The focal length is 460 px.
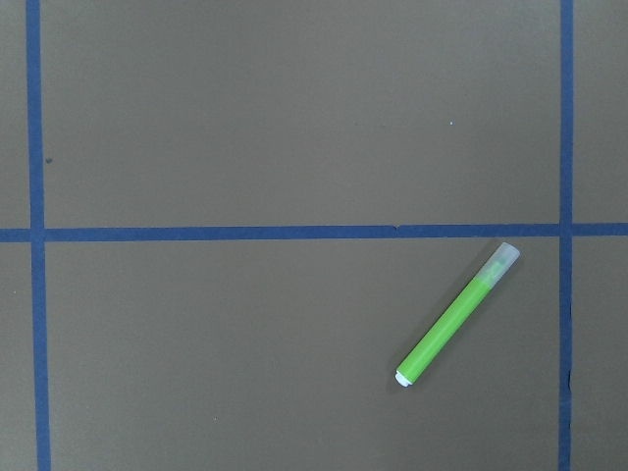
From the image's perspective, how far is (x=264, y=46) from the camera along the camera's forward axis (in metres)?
0.345

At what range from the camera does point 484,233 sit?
356 mm

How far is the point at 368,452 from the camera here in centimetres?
35.8

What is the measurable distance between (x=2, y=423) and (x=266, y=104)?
1.041 feet

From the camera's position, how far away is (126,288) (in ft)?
1.138

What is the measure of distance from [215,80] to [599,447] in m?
0.420

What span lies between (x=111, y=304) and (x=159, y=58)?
19.0cm

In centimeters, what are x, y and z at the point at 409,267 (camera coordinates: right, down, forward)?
(7.5, 2.3, 35.5)

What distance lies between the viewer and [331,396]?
35.6 cm

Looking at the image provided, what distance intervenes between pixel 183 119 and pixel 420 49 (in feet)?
0.620

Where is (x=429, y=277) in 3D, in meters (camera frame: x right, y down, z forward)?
(0.090, 0.031, 0.356)

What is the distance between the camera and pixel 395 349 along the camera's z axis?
0.357 meters

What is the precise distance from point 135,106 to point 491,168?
27.6cm

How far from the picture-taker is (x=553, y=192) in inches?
14.08

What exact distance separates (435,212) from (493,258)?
0.056 m

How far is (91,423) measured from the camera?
34.9cm

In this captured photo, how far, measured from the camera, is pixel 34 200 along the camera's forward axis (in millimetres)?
342

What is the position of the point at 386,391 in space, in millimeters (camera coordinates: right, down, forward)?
(57, 121, 357)
